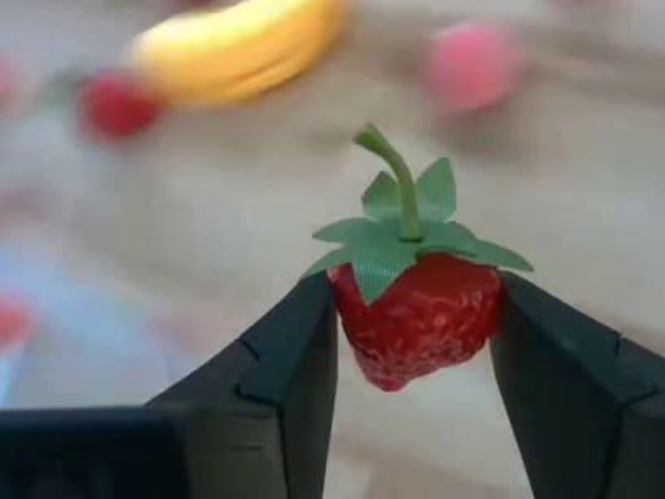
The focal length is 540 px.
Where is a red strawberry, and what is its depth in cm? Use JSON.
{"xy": [120, 107], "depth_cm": 23.0}
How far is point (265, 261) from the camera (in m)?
0.233
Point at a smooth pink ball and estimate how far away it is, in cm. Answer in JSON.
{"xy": [470, 58], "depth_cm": 19.4}
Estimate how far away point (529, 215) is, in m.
0.207
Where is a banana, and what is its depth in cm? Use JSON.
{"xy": [210, 56], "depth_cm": 21.4}
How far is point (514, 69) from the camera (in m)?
0.212
